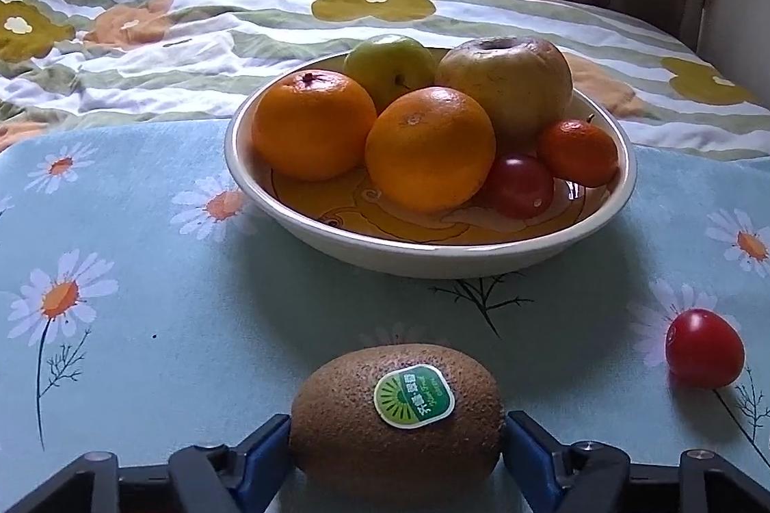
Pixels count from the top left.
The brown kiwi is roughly 5.7 cm across.
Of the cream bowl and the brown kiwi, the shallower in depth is the brown kiwi.
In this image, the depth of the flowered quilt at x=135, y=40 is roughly 90.7 cm.
